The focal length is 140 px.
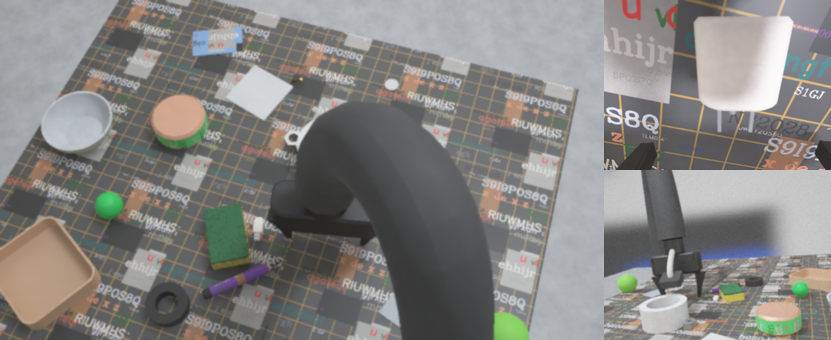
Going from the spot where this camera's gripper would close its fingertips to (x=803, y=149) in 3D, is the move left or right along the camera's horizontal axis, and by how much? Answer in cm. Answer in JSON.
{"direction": "right", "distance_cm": 4.8}

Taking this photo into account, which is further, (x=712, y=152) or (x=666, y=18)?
(x=712, y=152)

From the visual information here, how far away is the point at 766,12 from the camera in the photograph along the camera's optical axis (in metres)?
0.063

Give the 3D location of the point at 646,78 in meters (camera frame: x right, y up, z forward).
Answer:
(-0.039, 0.004, 0.078)

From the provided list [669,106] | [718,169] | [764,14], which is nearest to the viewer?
[764,14]

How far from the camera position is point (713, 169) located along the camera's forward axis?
0.360 ft

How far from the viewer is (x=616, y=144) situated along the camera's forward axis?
101mm

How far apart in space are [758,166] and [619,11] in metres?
0.128

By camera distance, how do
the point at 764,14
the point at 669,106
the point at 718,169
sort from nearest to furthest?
the point at 764,14 < the point at 669,106 < the point at 718,169

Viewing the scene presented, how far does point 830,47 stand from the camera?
2.71 inches

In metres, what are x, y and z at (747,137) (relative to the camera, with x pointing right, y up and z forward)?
(0.020, -0.035, 0.095)

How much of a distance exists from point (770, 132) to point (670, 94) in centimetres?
6.8

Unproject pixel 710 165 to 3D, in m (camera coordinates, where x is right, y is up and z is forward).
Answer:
(-0.005, -0.061, 0.108)

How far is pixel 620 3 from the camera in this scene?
63mm

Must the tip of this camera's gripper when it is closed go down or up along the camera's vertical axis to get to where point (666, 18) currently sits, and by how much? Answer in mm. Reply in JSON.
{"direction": "up", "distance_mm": 68}

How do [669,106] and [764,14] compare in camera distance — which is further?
[669,106]

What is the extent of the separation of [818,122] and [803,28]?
0.059 m

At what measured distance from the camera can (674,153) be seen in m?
0.103

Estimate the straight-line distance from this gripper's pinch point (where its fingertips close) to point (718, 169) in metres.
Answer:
0.037

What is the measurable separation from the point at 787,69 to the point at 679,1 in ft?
0.202

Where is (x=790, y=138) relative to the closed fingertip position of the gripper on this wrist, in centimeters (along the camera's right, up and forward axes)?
(3.7, 0.2, 0.8)

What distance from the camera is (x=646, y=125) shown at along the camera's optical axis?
0.093 meters

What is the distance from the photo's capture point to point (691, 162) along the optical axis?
0.350 ft

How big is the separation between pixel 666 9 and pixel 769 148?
103mm

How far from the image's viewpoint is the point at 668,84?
0.079 metres
